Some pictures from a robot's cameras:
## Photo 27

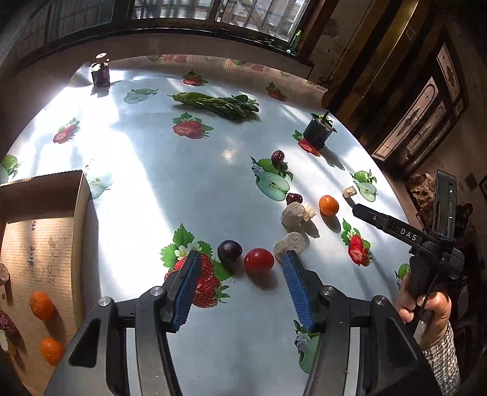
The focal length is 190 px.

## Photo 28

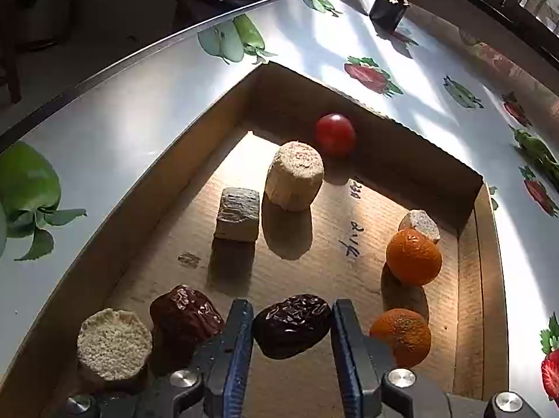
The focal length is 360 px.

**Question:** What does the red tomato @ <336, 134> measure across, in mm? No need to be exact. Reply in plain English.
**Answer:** To fit around the red tomato @ <336, 134>, the fingers should spread 29 mm.

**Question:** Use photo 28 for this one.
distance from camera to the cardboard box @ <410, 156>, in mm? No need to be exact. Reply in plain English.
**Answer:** The distance between the lens and the cardboard box @ <410, 156> is 269 mm.

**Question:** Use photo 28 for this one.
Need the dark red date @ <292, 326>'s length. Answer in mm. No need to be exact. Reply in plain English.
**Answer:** The length of the dark red date @ <292, 326> is about 27 mm.

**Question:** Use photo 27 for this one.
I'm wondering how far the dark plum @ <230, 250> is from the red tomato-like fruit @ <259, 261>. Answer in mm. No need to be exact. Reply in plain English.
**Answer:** In the real scene, the red tomato-like fruit @ <259, 261> and the dark plum @ <230, 250> are separated by 32 mm, point to point.

